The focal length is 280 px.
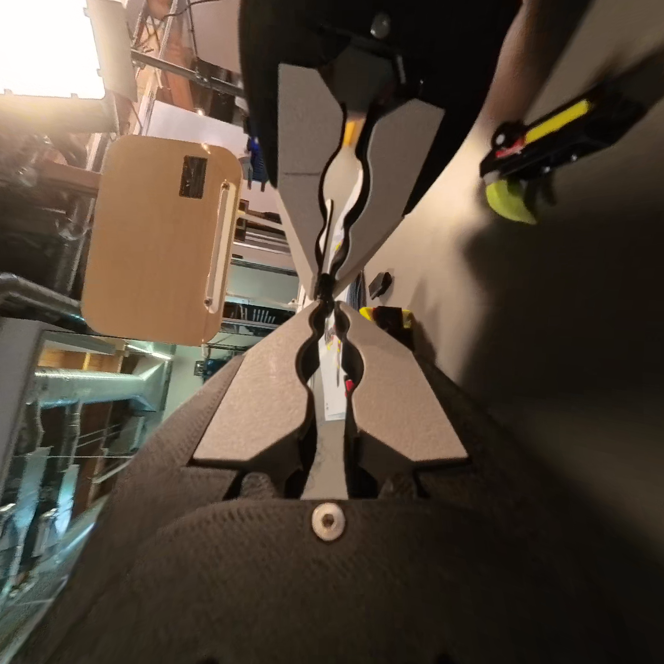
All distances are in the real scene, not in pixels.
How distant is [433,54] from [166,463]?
149 millimetres

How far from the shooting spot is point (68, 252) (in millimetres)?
2895

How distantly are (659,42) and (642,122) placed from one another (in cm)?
2.1

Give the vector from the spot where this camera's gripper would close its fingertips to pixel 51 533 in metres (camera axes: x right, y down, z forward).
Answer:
(-3.284, 2.369, 3.103)

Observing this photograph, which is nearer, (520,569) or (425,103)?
(520,569)

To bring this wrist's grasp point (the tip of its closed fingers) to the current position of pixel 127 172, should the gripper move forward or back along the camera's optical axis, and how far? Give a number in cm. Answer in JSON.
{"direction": "forward", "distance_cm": 32.0}

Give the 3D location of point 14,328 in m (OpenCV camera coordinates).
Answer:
(-2.513, -0.031, 2.201)

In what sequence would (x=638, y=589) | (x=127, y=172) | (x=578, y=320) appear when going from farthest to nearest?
(x=127, y=172) → (x=578, y=320) → (x=638, y=589)

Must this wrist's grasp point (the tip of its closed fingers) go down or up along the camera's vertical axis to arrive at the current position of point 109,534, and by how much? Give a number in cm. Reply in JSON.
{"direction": "down", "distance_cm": 5.3}

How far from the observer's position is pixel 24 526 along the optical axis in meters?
2.747

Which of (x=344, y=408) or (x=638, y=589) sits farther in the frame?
(x=344, y=408)

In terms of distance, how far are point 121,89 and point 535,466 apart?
1.085m

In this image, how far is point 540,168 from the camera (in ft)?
0.318

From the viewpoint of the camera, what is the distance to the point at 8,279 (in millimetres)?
2156

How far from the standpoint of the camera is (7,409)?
2135mm

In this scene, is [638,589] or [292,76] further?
[292,76]

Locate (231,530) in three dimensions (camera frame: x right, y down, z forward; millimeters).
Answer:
(-18, 35, 49)

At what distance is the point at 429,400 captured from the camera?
8.0 centimetres

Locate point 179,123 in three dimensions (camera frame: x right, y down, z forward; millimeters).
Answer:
(-2643, -3615, 4833)

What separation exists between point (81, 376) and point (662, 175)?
4.887 m

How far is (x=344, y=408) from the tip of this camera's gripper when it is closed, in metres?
0.134

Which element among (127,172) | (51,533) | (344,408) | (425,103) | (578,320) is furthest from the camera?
(51,533)

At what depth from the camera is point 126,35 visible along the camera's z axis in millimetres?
643

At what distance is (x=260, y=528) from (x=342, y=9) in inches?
5.66

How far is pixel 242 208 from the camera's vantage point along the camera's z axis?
2258mm

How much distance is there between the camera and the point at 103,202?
47.2cm

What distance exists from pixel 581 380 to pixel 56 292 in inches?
154.68
